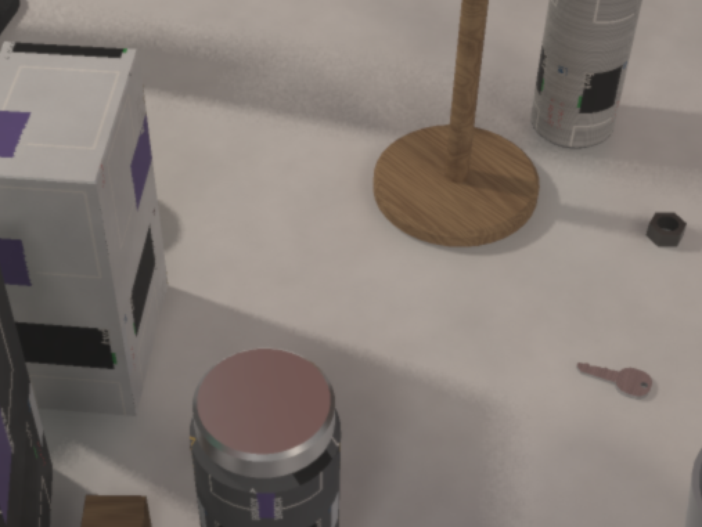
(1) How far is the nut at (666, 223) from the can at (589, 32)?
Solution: 122 millimeters
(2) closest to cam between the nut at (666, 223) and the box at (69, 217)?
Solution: the box
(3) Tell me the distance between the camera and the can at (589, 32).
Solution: 764 millimeters
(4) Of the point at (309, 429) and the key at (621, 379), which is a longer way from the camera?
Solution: the key at (621, 379)
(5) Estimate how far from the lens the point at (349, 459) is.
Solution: 663 millimeters
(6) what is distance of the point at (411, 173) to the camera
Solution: 793 millimeters
